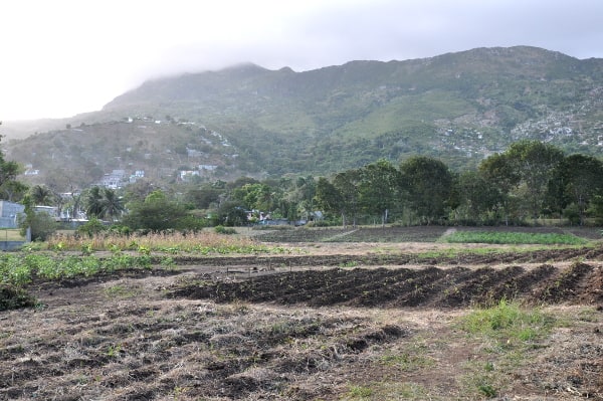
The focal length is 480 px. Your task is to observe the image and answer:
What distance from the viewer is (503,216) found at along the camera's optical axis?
201 feet

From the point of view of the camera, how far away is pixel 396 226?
6053 centimetres

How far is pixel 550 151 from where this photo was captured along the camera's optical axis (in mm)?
52969

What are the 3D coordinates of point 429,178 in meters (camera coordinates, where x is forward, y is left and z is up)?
(58.09, -15.67, 2.70)

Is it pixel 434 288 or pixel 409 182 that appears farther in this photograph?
pixel 409 182

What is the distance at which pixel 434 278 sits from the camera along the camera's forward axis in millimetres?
15938

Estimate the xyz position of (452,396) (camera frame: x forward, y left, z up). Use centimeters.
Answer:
(586, -187, -242)

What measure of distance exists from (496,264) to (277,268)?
9.57m

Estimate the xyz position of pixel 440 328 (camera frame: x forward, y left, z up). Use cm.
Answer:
(945, -277, -254)

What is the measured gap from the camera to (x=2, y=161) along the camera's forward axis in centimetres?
4381

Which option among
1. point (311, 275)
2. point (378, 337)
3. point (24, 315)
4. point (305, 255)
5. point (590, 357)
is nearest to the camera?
point (590, 357)

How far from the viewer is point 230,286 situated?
15.0 meters

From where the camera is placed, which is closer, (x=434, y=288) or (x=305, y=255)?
(x=434, y=288)

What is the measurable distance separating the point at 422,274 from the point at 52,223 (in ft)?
121

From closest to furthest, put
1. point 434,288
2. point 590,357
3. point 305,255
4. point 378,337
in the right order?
point 590,357 → point 378,337 → point 434,288 → point 305,255

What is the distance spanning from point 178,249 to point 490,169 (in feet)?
130

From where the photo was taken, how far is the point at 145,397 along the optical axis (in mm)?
5793

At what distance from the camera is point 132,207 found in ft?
160

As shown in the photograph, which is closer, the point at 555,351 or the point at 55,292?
the point at 555,351

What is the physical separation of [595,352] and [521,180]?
54.6 metres

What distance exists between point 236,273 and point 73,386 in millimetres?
13086

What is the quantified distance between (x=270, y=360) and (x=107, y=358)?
2.60m

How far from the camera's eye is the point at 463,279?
51.5 ft
